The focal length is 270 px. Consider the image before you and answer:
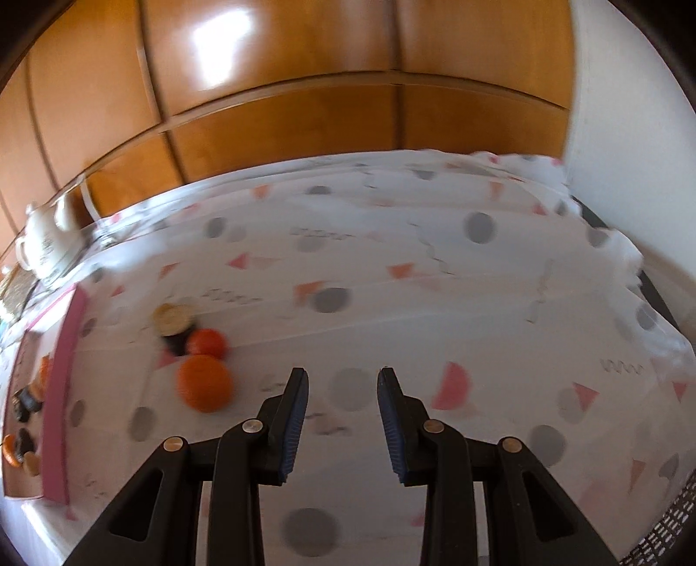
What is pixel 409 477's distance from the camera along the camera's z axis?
0.207ft

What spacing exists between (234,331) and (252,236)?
0.449 ft

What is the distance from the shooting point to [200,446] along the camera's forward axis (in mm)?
69

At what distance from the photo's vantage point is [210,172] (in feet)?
1.28

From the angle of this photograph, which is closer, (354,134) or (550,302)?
(550,302)

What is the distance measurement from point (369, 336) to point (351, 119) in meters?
0.35

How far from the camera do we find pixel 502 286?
209 mm

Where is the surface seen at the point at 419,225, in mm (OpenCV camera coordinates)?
(78, -78, 252)

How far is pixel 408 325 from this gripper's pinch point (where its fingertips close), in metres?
0.09

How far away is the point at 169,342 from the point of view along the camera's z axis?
18.1 cm

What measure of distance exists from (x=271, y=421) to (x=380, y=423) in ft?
0.29

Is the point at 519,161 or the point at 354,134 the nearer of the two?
the point at 519,161

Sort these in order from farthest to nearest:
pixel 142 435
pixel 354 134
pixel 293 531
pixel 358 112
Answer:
1. pixel 354 134
2. pixel 358 112
3. pixel 142 435
4. pixel 293 531

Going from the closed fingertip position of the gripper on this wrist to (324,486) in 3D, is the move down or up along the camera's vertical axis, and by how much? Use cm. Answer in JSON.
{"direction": "down", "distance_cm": 6.6}

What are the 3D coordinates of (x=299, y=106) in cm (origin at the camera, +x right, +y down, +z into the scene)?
(-6.6, -30.5, 32.8)

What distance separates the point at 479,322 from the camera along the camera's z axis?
7.47 inches

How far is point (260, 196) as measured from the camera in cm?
30.7

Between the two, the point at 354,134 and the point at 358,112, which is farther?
the point at 354,134

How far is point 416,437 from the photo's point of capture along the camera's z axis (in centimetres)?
7.3

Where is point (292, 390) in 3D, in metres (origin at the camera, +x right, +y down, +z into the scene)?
(-0.019, 0.033, 0.098)

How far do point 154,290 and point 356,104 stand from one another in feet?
1.26

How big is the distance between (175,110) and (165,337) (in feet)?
1.28

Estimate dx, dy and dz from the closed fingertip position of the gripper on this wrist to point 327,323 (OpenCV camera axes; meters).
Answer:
(-0.012, -0.021, 0.074)

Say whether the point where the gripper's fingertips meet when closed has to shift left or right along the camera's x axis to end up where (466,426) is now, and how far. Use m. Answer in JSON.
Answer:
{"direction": "right", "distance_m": 0.075}

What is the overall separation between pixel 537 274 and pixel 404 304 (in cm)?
14.4

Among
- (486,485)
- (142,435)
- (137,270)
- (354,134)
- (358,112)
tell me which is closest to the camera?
(486,485)

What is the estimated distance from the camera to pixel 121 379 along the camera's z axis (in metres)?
0.18
